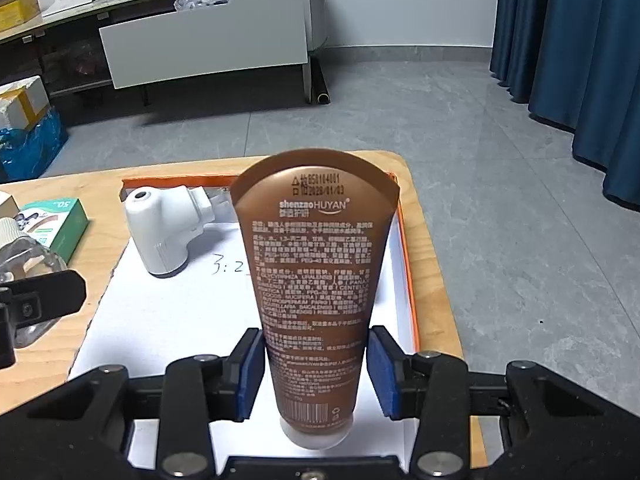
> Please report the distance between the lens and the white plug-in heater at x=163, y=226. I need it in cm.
29.8 cm
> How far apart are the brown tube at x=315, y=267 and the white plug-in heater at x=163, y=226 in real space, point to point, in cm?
20.8 cm
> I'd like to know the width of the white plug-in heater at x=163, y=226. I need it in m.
0.065 m
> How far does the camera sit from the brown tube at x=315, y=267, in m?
0.121 m
